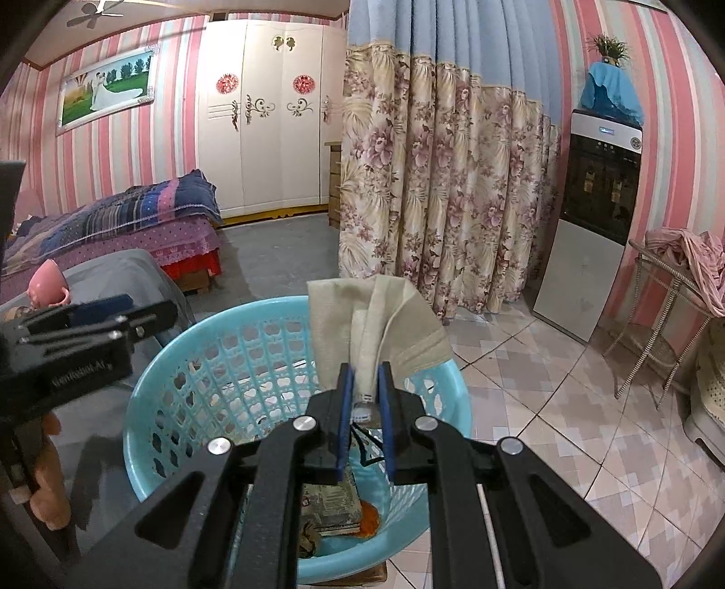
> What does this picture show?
A gripper is holding a beige cloth above a light blue basket in a home with striped wallpaper.
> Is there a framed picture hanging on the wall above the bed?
Yes, there is.
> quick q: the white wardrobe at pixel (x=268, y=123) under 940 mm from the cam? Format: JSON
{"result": false}
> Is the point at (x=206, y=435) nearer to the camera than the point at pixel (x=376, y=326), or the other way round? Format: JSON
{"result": "point at pixel (x=376, y=326)"}
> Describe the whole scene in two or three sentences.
A gripper holds a piece of beige cloth over a light blue plastic basket with a few items inside. Behind it is a room with pink striped walls, a bed, a white wardrobe and a flowered curtain. On the right are a tall black and silver cabinet-like appliance and a small rack with pink fabric on it.
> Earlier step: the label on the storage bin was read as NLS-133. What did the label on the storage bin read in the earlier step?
NLS-133
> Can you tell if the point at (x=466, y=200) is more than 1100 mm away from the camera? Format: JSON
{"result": false}
